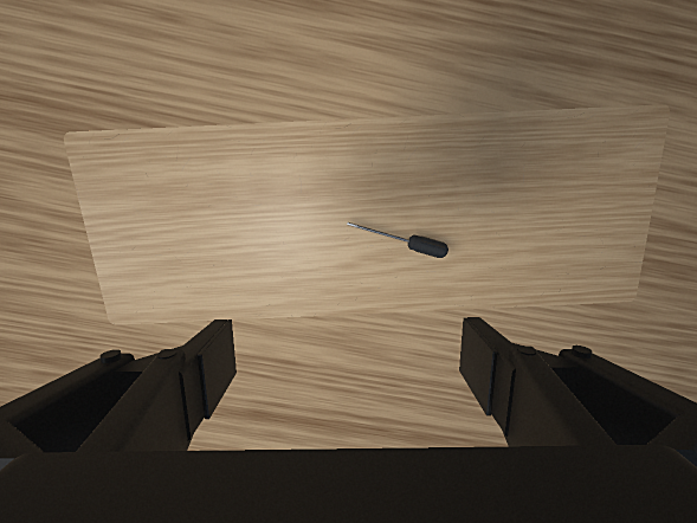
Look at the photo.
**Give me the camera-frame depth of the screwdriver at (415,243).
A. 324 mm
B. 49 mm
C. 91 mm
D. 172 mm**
A.

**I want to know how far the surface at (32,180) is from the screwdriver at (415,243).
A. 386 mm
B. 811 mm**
A.

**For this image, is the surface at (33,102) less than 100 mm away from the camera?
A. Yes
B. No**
B.

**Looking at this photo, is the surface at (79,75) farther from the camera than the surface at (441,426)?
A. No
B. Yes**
A.

